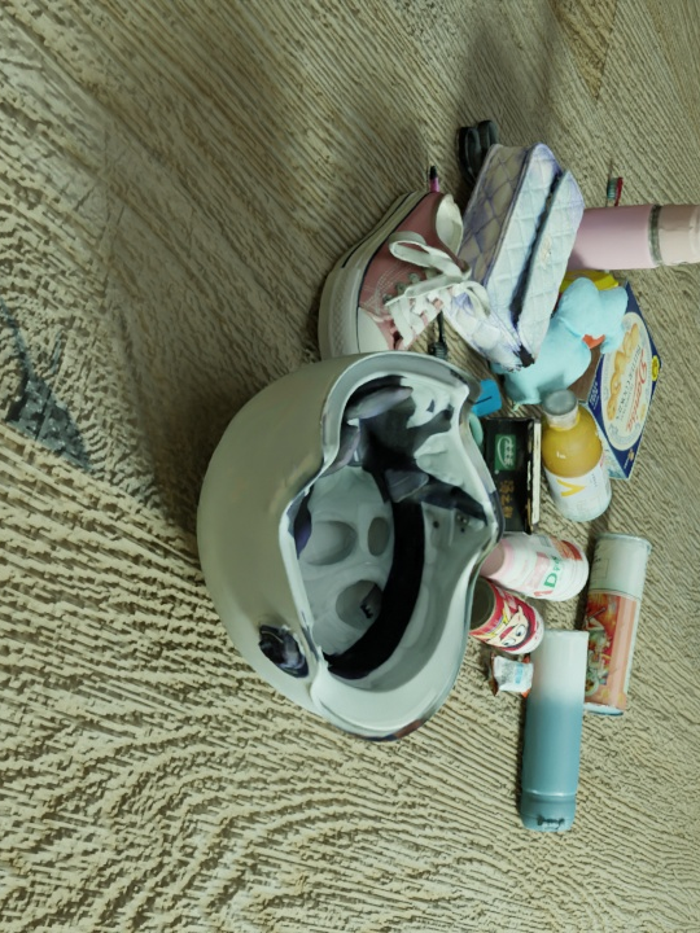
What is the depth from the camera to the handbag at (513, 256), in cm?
114.6
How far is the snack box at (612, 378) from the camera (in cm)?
145.5
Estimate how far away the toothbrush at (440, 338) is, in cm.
107.4
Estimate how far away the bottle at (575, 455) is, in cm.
128.8
